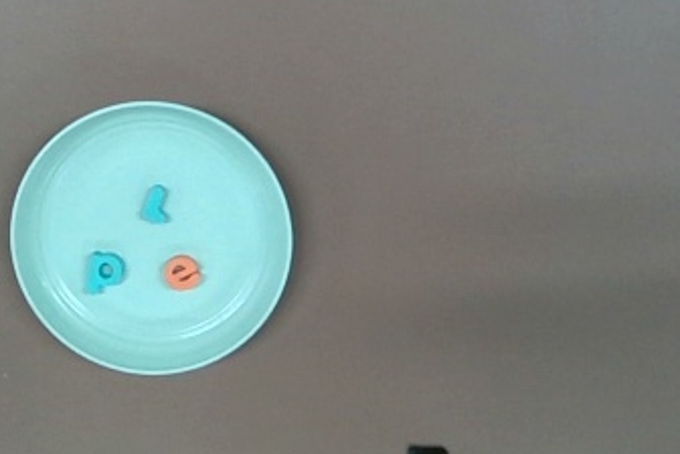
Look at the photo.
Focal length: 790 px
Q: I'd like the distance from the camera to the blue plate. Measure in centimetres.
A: 57.2cm
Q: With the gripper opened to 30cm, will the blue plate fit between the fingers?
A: yes
